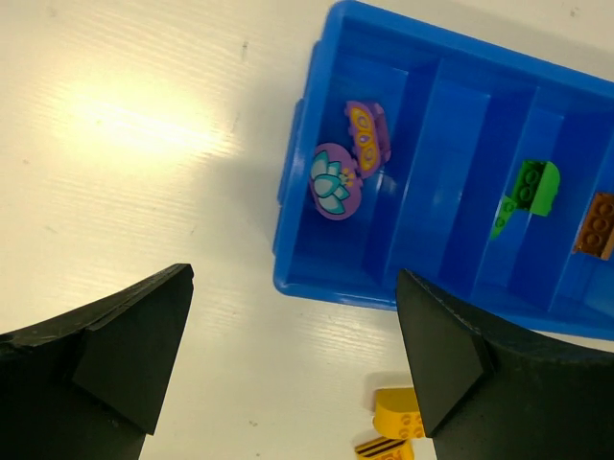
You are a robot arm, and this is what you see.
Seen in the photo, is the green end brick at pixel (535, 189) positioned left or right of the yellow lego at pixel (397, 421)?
right

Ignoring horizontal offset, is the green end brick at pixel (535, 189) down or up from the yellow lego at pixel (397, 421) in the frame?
up

